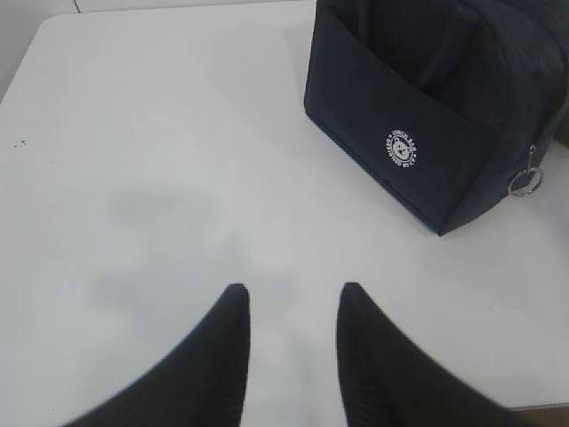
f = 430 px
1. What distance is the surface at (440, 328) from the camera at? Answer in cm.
27.7 centimeters
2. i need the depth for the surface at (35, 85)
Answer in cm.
42.3 centimeters
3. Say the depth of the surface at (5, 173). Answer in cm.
35.2 centimeters
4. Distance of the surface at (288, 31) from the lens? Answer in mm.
495 millimeters
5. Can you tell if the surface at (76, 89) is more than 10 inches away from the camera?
yep
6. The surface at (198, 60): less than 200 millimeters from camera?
nope
